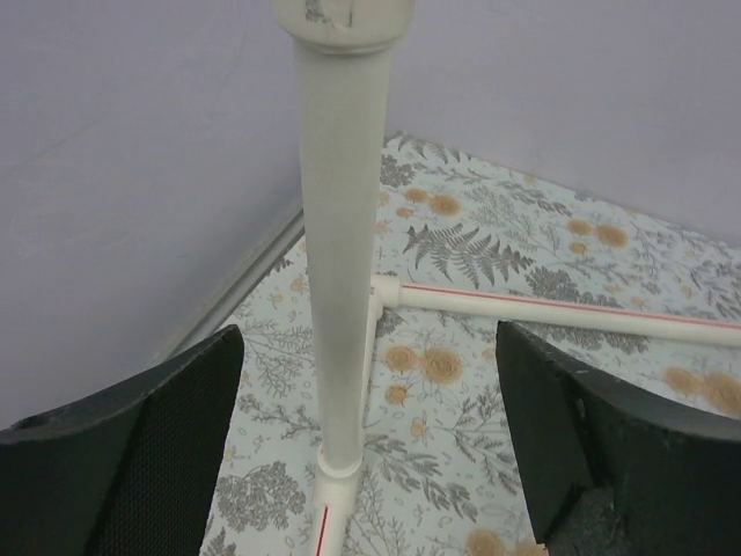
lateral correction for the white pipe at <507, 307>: right: 0.136 meters
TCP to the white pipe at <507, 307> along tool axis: 0.197 meters
